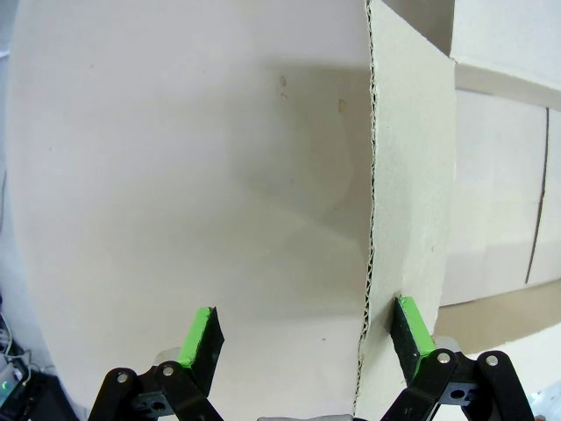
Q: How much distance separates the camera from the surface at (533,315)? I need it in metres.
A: 0.281
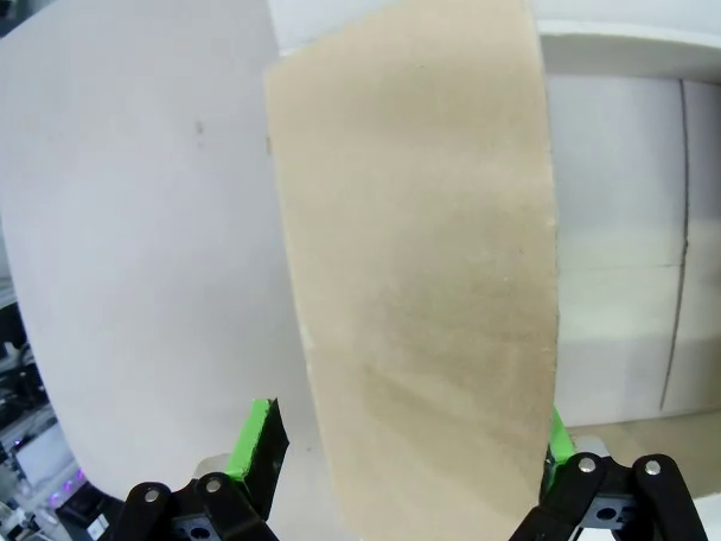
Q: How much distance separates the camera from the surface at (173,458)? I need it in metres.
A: 0.401
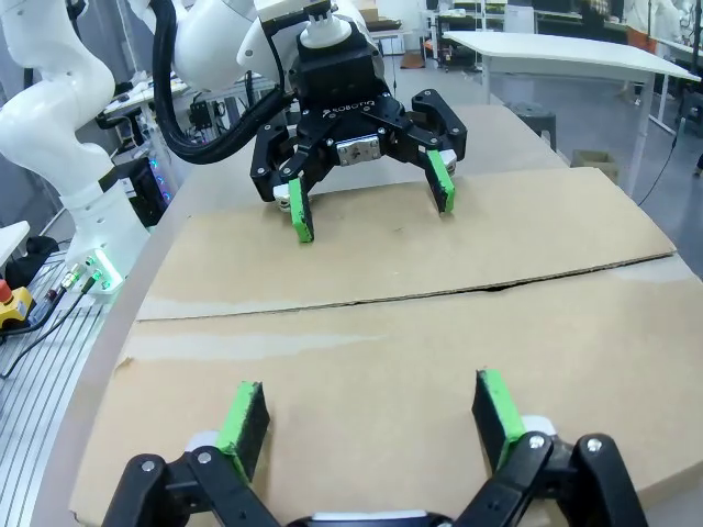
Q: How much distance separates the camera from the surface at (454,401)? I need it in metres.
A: 0.153
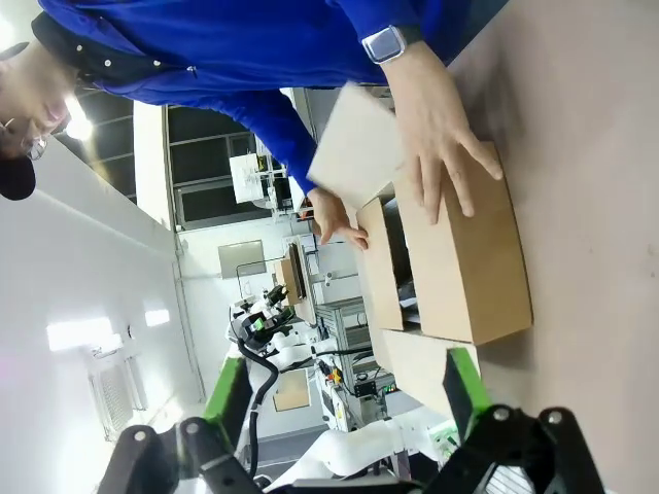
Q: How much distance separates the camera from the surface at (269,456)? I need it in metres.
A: 4.593
